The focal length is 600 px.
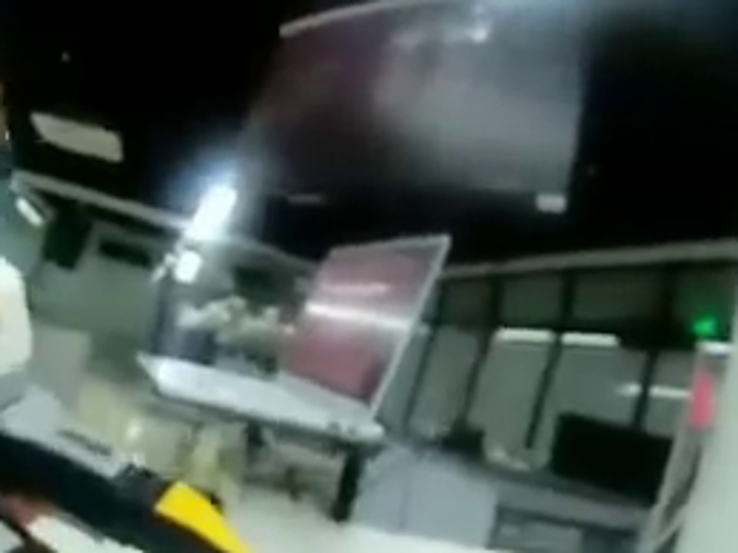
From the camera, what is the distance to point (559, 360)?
12.862 ft

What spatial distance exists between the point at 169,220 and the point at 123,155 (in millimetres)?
609

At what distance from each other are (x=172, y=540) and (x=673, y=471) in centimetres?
289.7

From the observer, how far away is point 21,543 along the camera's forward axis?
0.16m

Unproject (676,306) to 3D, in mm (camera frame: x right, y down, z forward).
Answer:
(1881, 110, 3364)

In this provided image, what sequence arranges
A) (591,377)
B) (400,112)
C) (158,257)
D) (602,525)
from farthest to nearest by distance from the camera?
(158,257) → (591,377) → (602,525) → (400,112)

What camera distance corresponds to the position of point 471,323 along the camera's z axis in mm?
4679

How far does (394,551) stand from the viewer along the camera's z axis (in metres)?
0.66

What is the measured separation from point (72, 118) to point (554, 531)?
12.998ft

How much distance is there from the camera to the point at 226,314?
13.596ft

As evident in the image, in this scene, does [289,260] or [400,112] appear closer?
[400,112]

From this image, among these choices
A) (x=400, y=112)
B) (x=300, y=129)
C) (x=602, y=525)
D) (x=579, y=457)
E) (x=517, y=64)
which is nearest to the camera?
(x=517, y=64)

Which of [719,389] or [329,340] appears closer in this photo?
[329,340]

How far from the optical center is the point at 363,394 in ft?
2.32

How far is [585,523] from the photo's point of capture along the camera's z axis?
2.35m

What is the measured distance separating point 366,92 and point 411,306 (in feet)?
1.14

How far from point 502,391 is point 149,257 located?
267.5 centimetres

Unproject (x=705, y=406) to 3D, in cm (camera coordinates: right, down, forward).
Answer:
(163.8, 54.8, 255.4)

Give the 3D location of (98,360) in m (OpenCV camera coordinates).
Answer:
(-1.811, 0.519, 3.740)

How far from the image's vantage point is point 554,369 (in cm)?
392.6

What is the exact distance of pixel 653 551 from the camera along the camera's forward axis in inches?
95.43

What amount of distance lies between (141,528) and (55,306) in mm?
3997
